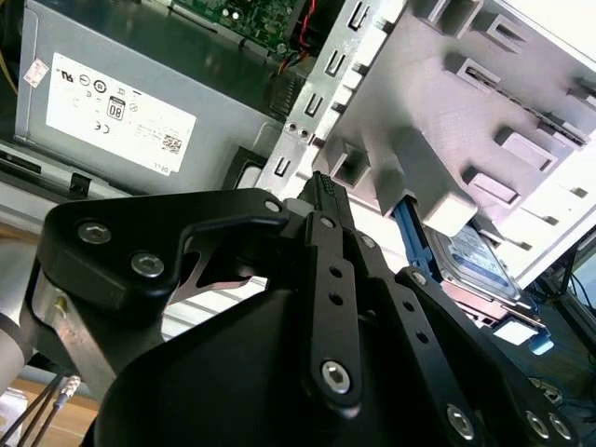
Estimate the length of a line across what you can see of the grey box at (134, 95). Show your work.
Actual size ≈ 13.5 cm
Edges: (19, 87), (268, 106)
Size in pixels = √((268 - 19)² + (106 - 87)²) = 250 px
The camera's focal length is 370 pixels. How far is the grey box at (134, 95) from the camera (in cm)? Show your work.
Distance from the camera = focal length · actual size / size in pixels = 370 · 13.5 / 250 = 20.0 cm
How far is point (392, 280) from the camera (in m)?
0.113
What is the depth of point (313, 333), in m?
0.073
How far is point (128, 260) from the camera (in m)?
0.076
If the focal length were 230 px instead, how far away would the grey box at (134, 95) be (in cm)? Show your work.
Distance from the camera = focal length · actual size / size in pixels = 230 · 13.5 / 250 = 12.4 cm
